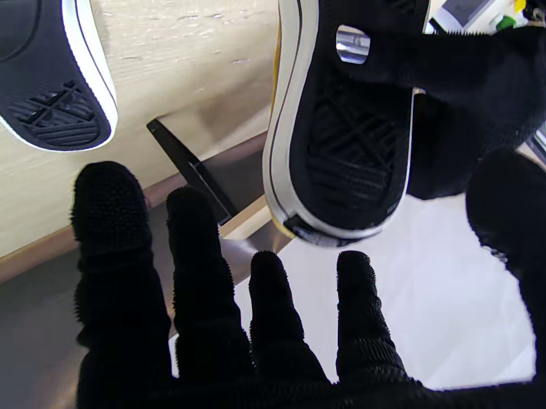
The held shoe near (347,130) and point (60,201) differ in depth, and the closer of them is the held shoe near (347,130).
From the lens, point (248,79) is about 427 millimetres away.
From where the picture was taken, point (12,19) is about 135 millimetres away.
The estimated depth of point (25,118) from the camera is 187 millimetres.
